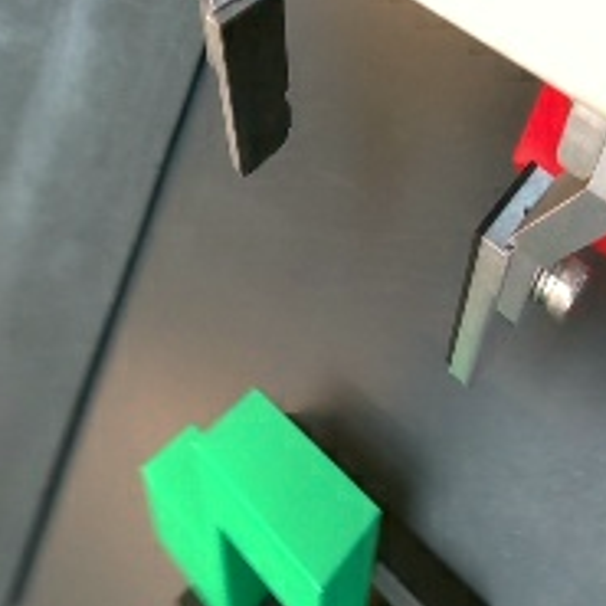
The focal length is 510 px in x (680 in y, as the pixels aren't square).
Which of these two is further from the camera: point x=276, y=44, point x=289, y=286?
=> point x=289, y=286
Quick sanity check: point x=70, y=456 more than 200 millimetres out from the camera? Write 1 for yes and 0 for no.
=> 1
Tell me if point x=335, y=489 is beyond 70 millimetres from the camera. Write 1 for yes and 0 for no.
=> 1
